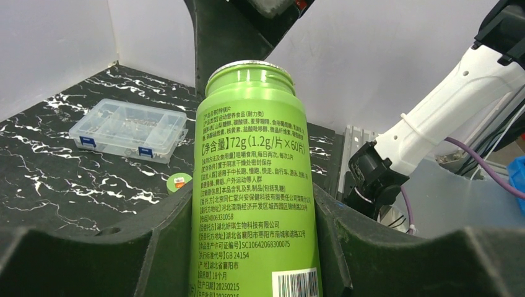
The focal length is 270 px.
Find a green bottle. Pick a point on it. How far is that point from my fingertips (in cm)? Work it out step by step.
Where the fingertips would meet: at (253, 183), depth ~ 14.9 cm
Green bottle: at (254, 234), depth ~ 8.2 cm
Forward = object depth - fingertip depth = 8.2 - 14.9 = -6.7 cm
Right of the fingertips ~ 0.1 cm
Down from the fingertips ~ 0.8 cm
Straight-line distance = sqrt(forward**2 + right**2 + down**2) = sqrt((-6.7)**2 + 0.1**2 + 0.8**2) = 6.7 cm
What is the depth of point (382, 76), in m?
0.641
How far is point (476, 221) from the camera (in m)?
0.557
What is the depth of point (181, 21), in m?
0.708
